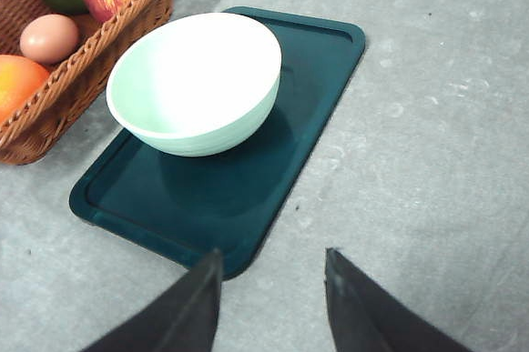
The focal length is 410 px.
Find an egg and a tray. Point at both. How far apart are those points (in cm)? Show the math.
Egg: at (48, 40), depth ≈ 40.3 cm
Tray: at (179, 206), depth ≈ 30.8 cm
Gap across the image ≈ 21.3 cm
Depth gap = 40.3 - 30.8 = 9.5 cm
Distance = √(gap across the image² + depth gap²) = √(21.3² + 9.5²) = 23.3 cm
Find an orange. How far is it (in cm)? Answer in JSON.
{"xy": [7, 79], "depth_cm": 32.8}
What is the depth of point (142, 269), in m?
0.288
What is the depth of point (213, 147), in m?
0.289
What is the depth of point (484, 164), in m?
0.294
